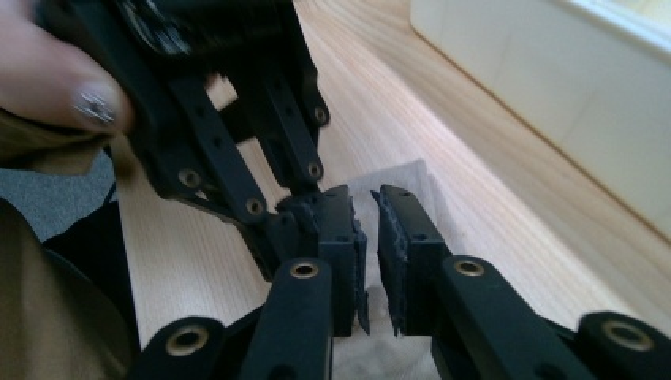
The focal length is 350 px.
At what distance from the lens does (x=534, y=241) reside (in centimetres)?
17.1

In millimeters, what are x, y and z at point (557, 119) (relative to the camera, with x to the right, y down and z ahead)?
(125, -39, 191)

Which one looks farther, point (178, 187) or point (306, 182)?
point (306, 182)

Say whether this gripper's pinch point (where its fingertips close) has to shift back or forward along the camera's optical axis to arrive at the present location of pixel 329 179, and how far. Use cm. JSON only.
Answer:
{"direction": "forward", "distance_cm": 8.9}

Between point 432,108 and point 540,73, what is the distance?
64mm

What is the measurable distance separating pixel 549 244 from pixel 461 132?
0.273 ft

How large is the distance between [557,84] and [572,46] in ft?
0.07

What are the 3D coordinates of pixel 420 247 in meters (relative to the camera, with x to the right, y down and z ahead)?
(0.017, 0.011, 0.068)

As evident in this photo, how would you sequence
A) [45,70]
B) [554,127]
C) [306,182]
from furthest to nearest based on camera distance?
[554,127] > [306,182] > [45,70]

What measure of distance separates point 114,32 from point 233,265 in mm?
116

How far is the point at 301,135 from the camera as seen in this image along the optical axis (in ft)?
0.44

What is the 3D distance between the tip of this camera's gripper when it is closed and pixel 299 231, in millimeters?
24

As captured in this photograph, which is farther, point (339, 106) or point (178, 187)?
point (339, 106)

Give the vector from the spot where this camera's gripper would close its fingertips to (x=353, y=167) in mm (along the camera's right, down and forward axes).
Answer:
(2, -20, 93)

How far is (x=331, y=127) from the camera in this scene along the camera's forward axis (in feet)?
0.74

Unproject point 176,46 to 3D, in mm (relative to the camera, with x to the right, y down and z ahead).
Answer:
(-46, -42, 99)

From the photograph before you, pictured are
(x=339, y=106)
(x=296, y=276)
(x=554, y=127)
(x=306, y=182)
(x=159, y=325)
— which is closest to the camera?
(x=296, y=276)

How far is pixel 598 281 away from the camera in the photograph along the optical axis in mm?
158

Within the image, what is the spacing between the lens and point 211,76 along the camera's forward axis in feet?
0.39

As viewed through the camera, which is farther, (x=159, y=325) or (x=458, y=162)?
(x=458, y=162)

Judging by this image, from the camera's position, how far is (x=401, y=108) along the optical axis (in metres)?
0.23

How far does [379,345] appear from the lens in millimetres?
147

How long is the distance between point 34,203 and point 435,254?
1358 millimetres

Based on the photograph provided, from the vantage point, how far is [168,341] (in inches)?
2.16

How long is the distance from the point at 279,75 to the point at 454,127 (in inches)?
5.24

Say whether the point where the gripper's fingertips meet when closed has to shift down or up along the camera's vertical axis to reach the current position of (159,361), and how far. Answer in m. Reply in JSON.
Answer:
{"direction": "down", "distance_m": 0.019}

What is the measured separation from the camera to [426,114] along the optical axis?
8.94 inches
